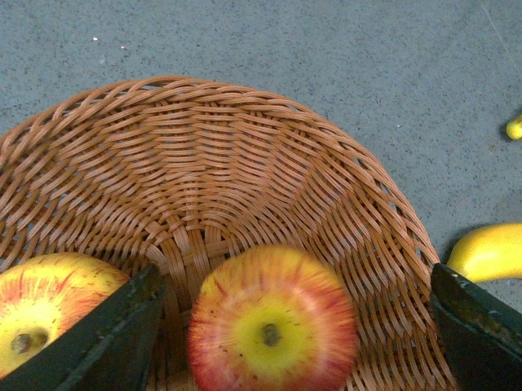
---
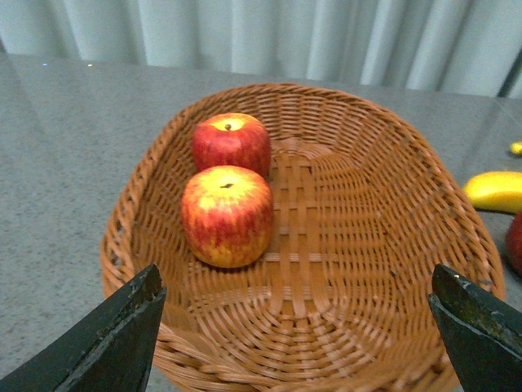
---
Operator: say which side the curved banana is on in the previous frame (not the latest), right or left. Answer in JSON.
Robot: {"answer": "right"}
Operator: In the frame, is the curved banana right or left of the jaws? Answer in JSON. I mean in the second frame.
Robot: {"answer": "right"}
